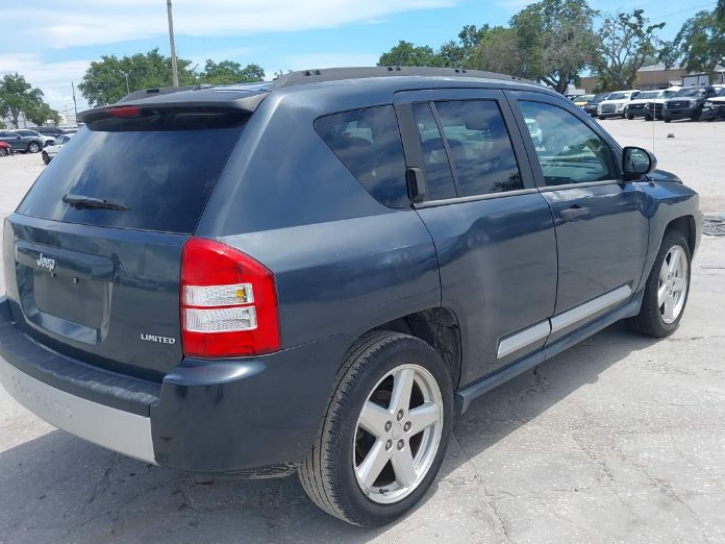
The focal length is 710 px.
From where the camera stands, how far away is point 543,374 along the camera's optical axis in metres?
4.61

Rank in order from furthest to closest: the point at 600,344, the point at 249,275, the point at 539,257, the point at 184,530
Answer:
the point at 600,344
the point at 539,257
the point at 184,530
the point at 249,275

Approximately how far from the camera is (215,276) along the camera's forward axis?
2416 mm

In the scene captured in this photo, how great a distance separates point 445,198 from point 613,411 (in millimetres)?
1734

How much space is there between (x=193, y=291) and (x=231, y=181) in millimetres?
417

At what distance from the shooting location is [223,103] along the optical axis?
8.81 feet

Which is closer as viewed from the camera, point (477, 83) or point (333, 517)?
point (333, 517)

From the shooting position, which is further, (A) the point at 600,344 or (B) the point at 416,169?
(A) the point at 600,344

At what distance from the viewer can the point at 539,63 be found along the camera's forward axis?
78922mm

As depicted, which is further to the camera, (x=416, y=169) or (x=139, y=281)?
(x=416, y=169)

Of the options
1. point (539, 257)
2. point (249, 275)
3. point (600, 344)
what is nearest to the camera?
point (249, 275)

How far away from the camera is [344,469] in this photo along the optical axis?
8.94 feet

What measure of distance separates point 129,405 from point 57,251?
0.78 metres

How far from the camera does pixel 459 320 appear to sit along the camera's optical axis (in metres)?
3.18

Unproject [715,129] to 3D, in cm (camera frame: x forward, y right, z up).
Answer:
(3012, 1515, 611)

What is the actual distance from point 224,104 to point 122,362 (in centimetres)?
104

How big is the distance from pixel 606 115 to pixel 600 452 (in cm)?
4833

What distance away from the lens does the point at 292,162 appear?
267 cm

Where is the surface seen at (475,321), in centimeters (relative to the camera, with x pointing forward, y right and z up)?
(326, 52, -23)

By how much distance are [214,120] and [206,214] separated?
0.45m

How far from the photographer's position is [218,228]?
2.47m

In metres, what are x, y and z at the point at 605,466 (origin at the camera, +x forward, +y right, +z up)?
(3.40, 1.17, -0.94)

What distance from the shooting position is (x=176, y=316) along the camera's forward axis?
2.47 m
